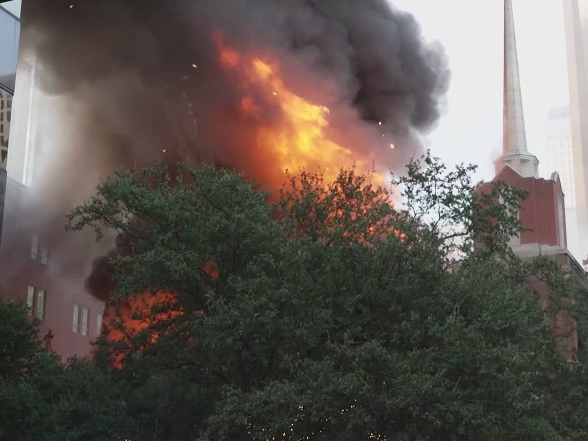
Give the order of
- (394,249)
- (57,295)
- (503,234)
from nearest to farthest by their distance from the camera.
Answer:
(394,249) < (503,234) < (57,295)

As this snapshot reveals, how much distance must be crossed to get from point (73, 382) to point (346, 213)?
10544mm

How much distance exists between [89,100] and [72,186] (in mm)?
7055

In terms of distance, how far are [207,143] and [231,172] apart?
4177cm

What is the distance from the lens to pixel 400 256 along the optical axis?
28.5 m

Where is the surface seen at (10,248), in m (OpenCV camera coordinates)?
(-20.31, 2.01, 69.57)

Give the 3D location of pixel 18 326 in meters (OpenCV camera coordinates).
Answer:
(-12.23, 4.68, 43.12)

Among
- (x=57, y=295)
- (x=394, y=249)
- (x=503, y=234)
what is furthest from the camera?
(x=57, y=295)

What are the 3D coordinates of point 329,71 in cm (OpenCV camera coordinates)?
(257, -1093, 7098)

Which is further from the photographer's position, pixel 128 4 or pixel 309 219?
pixel 128 4

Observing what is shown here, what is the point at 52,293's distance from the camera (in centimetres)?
7091

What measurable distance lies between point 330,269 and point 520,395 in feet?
23.1

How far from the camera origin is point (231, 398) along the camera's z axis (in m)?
27.2

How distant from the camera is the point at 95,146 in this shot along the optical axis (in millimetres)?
78070

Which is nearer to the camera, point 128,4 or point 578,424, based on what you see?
point 578,424

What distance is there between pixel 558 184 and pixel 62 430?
2175 inches

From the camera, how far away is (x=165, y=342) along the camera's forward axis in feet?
100

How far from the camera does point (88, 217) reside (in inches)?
1275

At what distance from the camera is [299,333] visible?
27.4 metres

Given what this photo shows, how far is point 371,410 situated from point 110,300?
33.3 feet

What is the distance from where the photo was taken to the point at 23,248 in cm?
7057

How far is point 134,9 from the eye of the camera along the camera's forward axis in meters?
76.4

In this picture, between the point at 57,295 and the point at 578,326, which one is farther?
the point at 57,295
